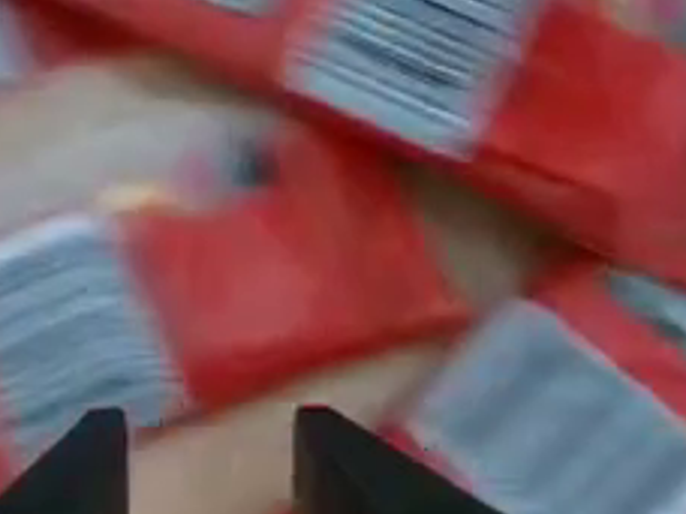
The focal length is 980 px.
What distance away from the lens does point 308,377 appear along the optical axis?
16.2 centimetres

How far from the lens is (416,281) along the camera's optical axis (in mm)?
160

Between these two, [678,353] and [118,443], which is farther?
[678,353]

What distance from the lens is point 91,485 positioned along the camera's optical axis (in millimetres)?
80

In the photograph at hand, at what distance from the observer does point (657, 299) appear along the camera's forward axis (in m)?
0.159

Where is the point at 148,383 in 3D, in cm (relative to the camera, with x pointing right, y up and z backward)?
(-3.1, -2.0, -15.1)

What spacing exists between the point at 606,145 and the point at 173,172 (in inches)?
2.64

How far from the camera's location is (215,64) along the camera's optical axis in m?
0.159

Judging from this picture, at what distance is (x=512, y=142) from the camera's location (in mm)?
160

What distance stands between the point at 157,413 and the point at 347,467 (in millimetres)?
70

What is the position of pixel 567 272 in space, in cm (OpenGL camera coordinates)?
(3.3, -0.2, -16.1)

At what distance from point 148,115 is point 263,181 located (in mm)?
22

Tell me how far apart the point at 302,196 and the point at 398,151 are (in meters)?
0.017

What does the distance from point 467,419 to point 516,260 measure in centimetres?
2.7

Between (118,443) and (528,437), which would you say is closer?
(118,443)

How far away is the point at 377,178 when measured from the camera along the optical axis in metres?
0.163

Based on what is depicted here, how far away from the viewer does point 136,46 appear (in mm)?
164

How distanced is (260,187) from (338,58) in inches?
0.94

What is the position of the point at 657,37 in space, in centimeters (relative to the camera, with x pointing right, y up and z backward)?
(4.7, 3.4, -16.7)

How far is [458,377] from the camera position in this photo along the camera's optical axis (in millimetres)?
156
